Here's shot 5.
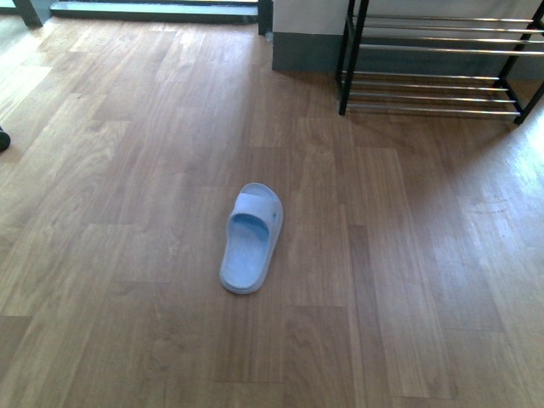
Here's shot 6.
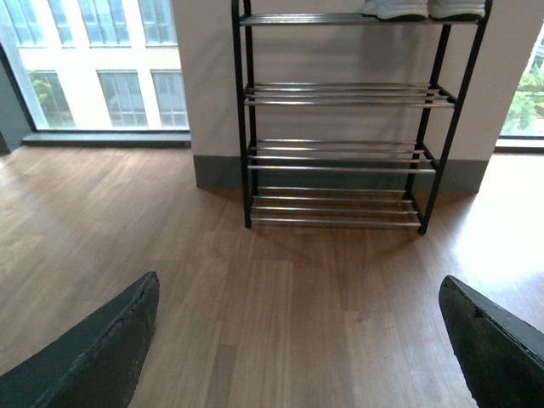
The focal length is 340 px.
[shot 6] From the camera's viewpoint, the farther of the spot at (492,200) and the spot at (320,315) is the spot at (492,200).
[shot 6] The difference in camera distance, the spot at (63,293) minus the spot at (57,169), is -20.5 inches.
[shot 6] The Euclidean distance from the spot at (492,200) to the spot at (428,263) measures 17.3 inches.
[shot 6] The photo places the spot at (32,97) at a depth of 60.4 inches.
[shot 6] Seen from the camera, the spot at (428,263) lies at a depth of 32.7 inches.
